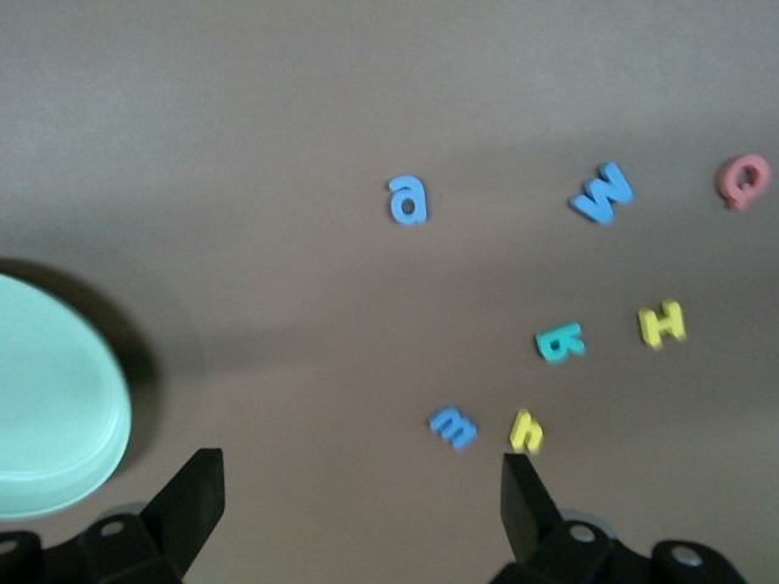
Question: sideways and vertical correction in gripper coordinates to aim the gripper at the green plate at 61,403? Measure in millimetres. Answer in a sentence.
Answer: The sideways and vertical offset from the gripper's axis to the green plate at 61,403 is 242 millimetres to the left and 35 millimetres down.

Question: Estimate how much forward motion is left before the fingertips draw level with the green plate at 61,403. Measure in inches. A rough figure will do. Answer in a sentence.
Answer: In the pointing direction, the distance still to close between the jaws and the green plate at 61,403 is 7 inches.

